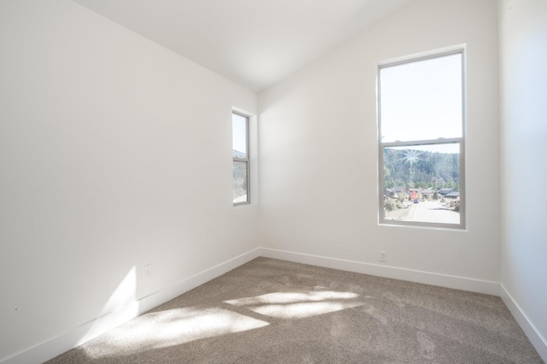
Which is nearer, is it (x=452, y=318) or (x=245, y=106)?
(x=452, y=318)

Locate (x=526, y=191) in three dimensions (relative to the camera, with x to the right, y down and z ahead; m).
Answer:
(1.96, 0.07, 1.99)

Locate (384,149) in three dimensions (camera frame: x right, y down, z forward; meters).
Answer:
(1.40, -0.41, 3.27)

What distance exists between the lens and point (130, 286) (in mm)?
2330

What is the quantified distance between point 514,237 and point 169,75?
3587mm

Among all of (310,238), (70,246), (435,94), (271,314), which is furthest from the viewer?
(310,238)

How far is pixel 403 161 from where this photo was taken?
125 inches

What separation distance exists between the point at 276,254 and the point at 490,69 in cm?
345

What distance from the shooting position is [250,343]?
77.6 inches

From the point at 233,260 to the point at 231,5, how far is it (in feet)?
9.74

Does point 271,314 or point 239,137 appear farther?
point 239,137

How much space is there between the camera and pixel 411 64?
312cm

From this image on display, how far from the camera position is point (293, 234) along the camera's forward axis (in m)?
3.87

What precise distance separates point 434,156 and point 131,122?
3.25 meters

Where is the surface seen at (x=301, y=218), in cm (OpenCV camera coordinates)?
(41, 53, 379)

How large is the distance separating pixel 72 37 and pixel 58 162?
3.10 ft

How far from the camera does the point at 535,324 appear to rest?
186 centimetres

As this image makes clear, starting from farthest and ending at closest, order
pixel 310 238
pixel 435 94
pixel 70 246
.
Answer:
pixel 310 238 > pixel 435 94 > pixel 70 246

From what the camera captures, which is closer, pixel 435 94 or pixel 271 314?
pixel 271 314

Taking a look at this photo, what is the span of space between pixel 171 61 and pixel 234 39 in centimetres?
71

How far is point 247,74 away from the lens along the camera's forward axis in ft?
11.4

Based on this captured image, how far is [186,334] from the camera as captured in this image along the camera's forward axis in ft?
6.84

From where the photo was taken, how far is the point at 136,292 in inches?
93.7
